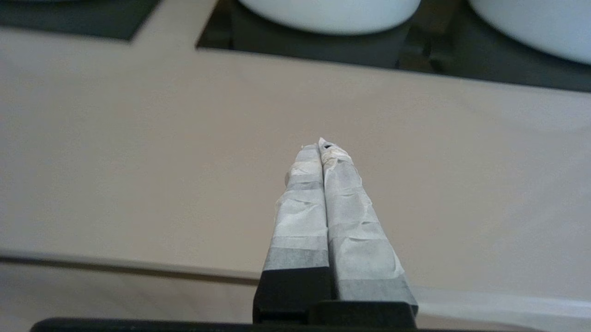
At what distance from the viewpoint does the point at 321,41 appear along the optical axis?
1.340 ft

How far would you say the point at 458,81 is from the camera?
1.246ft

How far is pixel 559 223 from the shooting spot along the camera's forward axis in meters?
0.271

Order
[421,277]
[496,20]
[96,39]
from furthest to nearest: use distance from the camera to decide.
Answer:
1. [496,20]
2. [96,39]
3. [421,277]

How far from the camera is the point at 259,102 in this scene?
333mm

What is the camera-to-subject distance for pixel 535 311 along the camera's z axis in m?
0.226

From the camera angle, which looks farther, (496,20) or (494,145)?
(496,20)

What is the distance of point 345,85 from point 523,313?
0.274 m

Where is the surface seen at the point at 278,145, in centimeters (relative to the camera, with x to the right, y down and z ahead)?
(-1.9, -2.2, 29.9)

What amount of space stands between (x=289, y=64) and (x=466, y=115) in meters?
0.219

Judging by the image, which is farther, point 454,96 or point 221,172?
point 454,96

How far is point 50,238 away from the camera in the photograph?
0.230m

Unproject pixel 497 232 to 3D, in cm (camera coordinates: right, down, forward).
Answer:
(17.7, 5.8, 26.1)

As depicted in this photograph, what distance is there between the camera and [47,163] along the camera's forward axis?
0.881ft

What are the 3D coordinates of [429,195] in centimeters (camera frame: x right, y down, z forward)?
(12.3, 2.7, 27.8)

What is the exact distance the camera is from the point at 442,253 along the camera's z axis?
0.246 meters

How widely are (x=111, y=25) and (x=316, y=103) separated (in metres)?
0.298

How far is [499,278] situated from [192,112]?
32.2 centimetres

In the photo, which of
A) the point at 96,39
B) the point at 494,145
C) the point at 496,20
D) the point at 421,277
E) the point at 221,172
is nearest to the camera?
the point at 421,277

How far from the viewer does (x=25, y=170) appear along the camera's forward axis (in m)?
0.263

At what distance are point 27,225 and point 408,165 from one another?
335 millimetres

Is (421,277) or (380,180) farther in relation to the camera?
(380,180)

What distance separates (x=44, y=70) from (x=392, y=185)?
400mm
